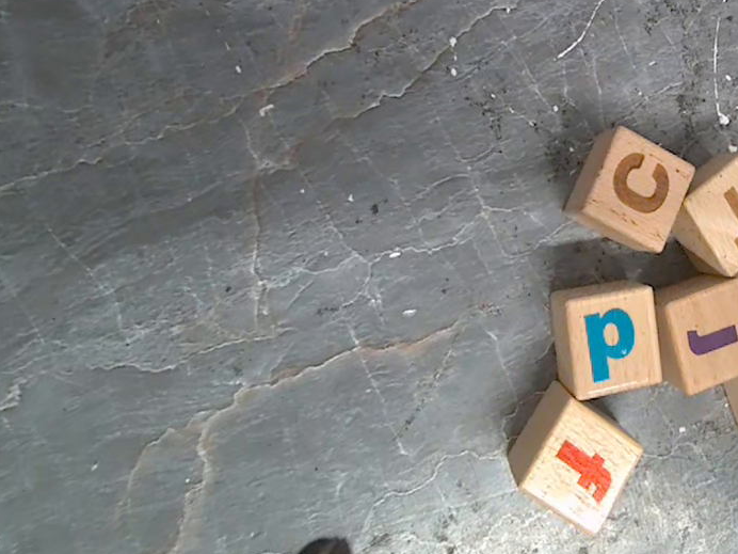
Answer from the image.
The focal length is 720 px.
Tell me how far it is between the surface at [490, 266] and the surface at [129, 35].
Approximately 0.129 meters.
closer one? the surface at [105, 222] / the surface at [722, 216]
That would be the surface at [722, 216].
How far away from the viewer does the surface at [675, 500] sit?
Maybe 0.251 meters.
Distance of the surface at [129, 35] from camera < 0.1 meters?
No.
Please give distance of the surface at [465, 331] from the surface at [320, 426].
Approximately 0.052 meters.
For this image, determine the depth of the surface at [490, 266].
0.250 meters.
